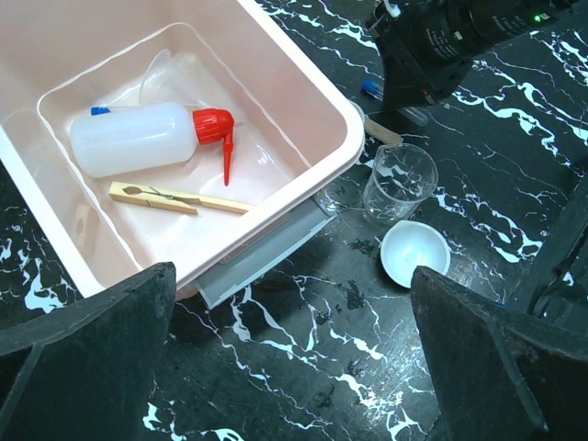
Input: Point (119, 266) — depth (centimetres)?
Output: 29.6 cm.
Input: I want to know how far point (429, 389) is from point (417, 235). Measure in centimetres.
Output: Roughly 14.0 cm in a straight line.
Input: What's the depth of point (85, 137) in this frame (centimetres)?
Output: It's roughly 36.9 cm from the lens.
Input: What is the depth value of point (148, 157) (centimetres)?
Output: 38.4 cm, roughly.
